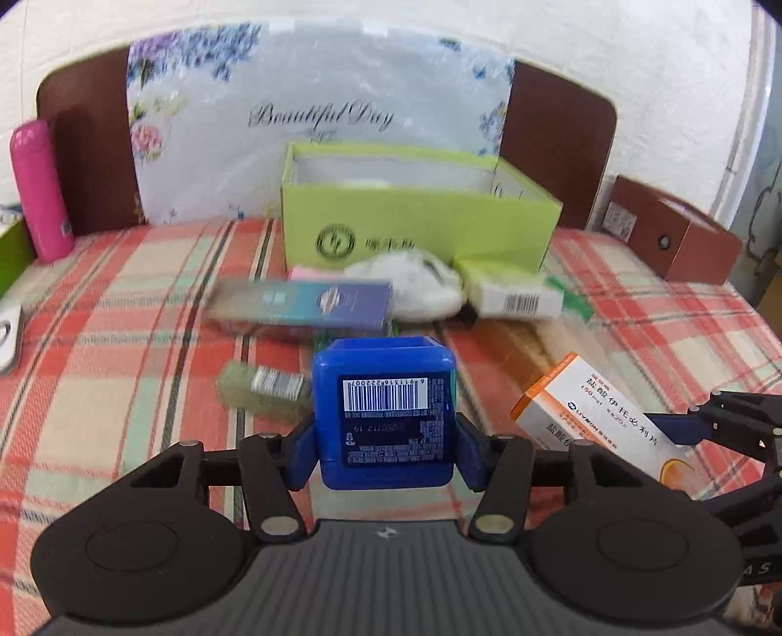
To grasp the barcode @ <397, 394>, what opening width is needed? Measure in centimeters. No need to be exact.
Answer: To fit around the barcode @ <397, 394>, the fingers should spread 1 cm.
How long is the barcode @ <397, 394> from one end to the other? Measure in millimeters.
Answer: The true length of the barcode @ <397, 394>, not its pixel size, is 29 mm.
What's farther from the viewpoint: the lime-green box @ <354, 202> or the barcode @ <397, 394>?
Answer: Of the lime-green box @ <354, 202> and the barcode @ <397, 394>, the camera is farther from the lime-green box.
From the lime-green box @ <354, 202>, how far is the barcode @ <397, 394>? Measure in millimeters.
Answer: The 3D distance between the lime-green box @ <354, 202> and the barcode @ <397, 394> comes to 218 mm.
